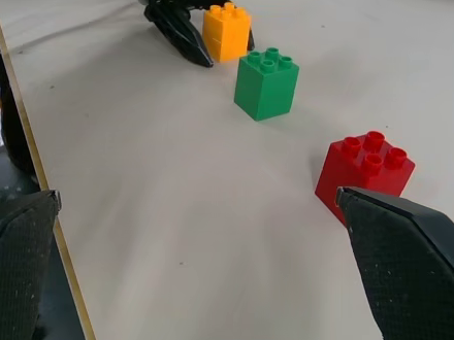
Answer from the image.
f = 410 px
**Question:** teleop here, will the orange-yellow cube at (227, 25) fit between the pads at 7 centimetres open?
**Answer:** yes

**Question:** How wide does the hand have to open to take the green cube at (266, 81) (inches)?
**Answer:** 1.6 inches

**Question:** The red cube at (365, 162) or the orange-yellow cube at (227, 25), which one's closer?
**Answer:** the red cube

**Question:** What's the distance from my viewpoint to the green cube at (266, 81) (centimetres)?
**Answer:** 27.8 centimetres

